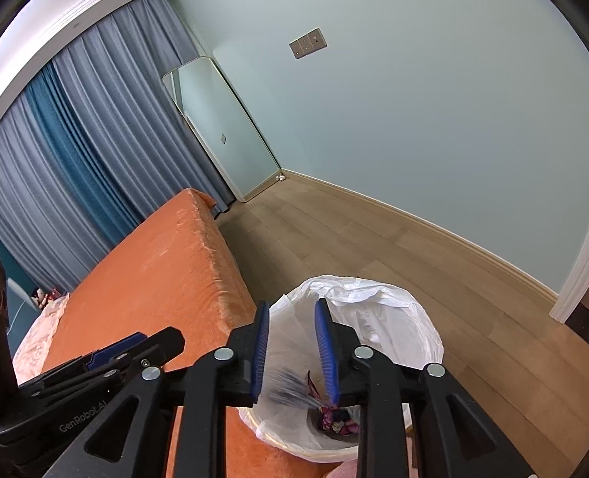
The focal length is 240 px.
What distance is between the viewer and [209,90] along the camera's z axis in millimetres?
1762

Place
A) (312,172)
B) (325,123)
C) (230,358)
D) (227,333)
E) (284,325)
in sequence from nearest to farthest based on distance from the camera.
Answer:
1. (230,358)
2. (284,325)
3. (227,333)
4. (325,123)
5. (312,172)

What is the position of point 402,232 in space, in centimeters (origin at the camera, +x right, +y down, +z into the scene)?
(51.8, -3.7, 107.8)

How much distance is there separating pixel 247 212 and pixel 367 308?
1745 millimetres

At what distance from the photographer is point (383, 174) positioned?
1047 millimetres

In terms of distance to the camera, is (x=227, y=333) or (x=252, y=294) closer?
(x=227, y=333)

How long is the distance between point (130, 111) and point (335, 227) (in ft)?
6.224

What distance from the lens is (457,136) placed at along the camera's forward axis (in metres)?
0.577

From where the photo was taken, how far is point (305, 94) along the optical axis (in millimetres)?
1114

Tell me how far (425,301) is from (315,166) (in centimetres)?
114.8

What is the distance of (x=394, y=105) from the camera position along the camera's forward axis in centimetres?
71.7

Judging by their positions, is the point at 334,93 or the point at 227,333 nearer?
the point at 227,333

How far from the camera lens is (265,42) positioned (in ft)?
3.290

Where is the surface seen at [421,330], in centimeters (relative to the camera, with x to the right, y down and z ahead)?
(14.8, 10.5, 23.9)

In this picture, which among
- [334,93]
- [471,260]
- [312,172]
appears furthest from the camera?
[312,172]

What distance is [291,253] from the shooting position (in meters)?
1.317

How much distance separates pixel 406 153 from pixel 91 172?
2.248 metres

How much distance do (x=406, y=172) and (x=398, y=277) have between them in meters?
0.432

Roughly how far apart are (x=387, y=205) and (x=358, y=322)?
0.935 meters

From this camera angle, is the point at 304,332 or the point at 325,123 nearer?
the point at 304,332

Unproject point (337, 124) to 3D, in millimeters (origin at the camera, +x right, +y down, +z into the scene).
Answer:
(212, -568, 1088)

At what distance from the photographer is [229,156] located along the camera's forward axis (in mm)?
2042

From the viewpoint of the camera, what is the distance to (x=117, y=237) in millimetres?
1774
